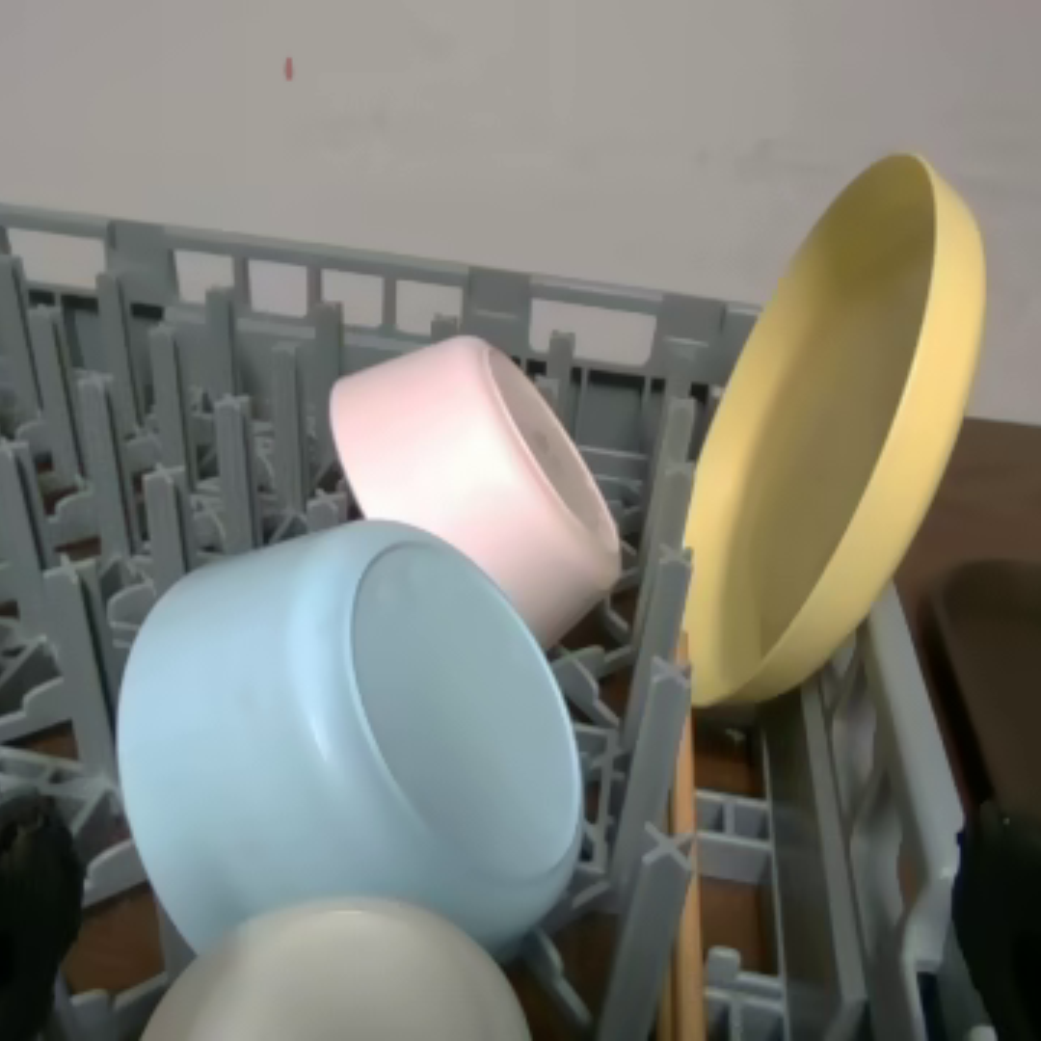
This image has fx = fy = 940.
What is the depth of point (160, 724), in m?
0.188
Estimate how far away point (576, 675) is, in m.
0.335
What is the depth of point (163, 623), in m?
0.204
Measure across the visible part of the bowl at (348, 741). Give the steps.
True span ≈ 10.9 cm
Opposite edges: (117, 735), (573, 735)
Span in the image = 573 - 117 = 456 px
